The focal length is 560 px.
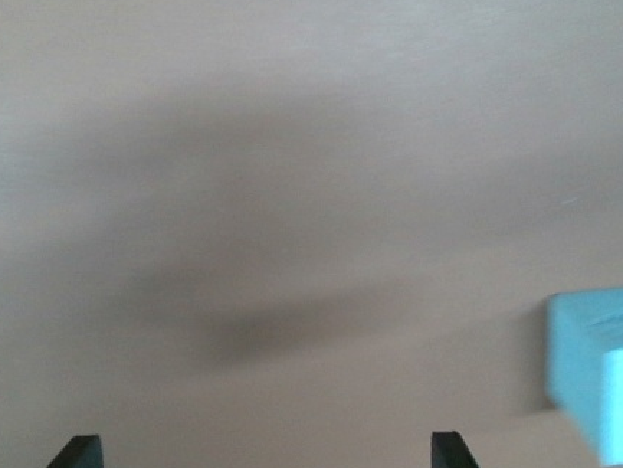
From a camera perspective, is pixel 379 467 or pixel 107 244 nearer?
pixel 107 244

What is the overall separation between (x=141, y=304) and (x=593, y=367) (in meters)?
0.222

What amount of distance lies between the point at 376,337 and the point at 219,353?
0.280ft

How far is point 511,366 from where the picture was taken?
30.4cm

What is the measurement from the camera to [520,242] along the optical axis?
285 millimetres

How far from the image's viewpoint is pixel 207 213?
28.1 centimetres

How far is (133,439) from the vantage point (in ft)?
1.038

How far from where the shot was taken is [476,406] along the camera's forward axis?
31.1 centimetres

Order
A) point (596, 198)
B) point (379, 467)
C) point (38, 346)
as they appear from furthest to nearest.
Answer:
point (379, 467), point (38, 346), point (596, 198)

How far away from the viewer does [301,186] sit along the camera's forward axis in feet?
0.908

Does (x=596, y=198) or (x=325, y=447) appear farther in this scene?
(x=325, y=447)

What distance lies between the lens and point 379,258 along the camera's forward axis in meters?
0.287

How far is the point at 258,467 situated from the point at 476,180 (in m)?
0.202

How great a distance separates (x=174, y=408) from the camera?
31.1cm

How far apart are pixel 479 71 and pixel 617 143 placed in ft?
0.255

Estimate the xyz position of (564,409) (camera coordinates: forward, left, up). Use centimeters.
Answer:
(28.3, -12.9, -9.0)

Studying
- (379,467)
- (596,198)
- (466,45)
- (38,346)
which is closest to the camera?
(466,45)

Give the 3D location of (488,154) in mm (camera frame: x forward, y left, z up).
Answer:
(273, -86, 39)

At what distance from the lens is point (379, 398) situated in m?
0.309

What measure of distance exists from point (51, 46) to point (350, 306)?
0.635 feet

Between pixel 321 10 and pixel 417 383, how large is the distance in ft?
0.653

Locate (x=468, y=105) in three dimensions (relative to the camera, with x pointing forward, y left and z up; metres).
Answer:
(0.266, -0.075, 0.061)

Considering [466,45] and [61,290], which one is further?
[61,290]
